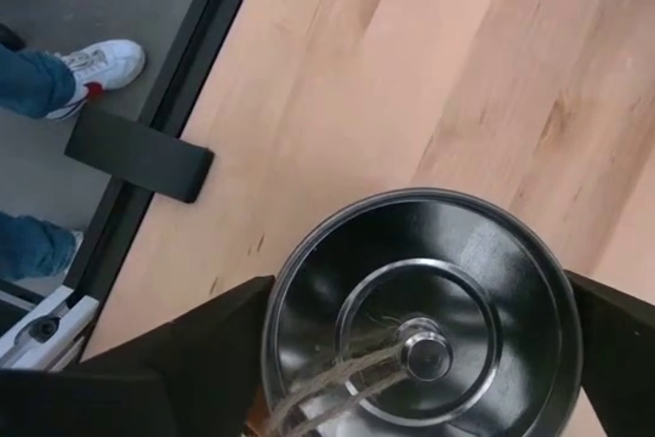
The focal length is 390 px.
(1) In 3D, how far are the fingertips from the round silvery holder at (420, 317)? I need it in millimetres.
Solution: 14 millimetres from the fingertips.
